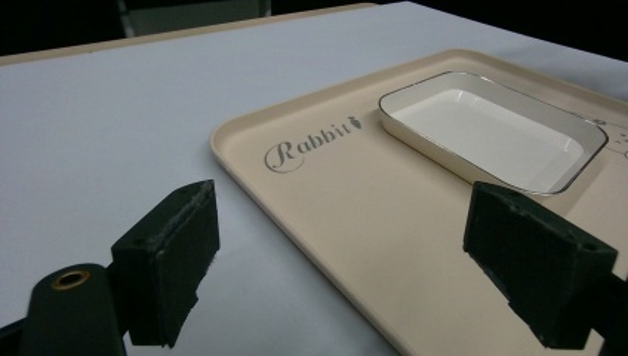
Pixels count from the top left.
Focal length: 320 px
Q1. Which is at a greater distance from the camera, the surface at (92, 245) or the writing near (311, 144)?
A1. The writing near (311, 144)

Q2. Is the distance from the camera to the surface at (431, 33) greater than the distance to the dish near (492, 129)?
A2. Yes

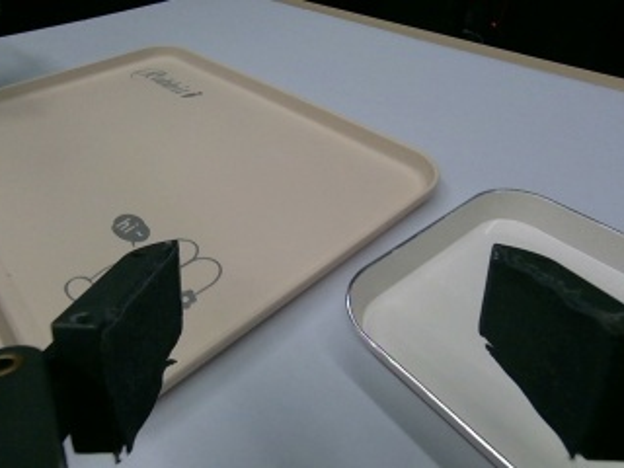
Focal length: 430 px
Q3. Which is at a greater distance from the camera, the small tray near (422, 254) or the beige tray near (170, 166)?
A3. The beige tray

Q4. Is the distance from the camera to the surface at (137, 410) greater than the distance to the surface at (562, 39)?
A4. No

